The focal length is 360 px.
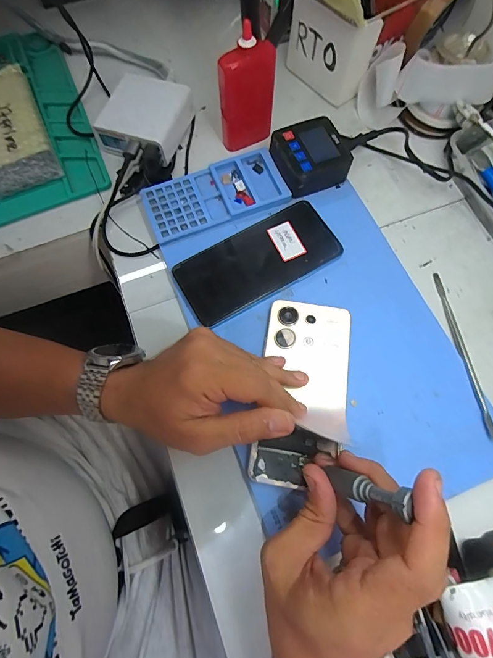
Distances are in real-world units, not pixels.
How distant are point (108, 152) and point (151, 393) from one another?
1.040ft

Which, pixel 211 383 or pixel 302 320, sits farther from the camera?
pixel 302 320

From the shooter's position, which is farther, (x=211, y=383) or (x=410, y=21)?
(x=410, y=21)

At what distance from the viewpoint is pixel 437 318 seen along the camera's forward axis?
0.362 metres

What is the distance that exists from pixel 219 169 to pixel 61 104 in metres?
0.237

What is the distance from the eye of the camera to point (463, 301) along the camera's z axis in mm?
365

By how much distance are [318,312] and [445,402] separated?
0.448 feet

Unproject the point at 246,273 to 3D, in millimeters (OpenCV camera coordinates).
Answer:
(-1, -55, 349)

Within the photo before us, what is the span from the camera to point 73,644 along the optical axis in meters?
0.293

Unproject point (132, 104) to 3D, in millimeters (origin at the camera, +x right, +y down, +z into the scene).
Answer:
(-129, -254, 389)

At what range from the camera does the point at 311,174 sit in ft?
1.192

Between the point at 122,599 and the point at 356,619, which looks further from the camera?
the point at 122,599

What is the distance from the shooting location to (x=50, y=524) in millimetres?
315

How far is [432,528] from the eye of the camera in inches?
7.04

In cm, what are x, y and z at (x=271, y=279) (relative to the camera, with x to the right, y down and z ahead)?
(2.4, -4.9, 35.1)

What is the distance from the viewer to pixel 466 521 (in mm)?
304

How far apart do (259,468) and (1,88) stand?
53.8cm

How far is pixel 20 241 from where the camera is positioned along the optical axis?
37.7 centimetres

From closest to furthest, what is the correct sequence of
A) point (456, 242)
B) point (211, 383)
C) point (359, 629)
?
point (359, 629), point (211, 383), point (456, 242)

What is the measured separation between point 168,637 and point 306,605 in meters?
0.305

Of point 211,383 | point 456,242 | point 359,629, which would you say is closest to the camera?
point 359,629

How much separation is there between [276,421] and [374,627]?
0.374ft

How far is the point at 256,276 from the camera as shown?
0.349 m
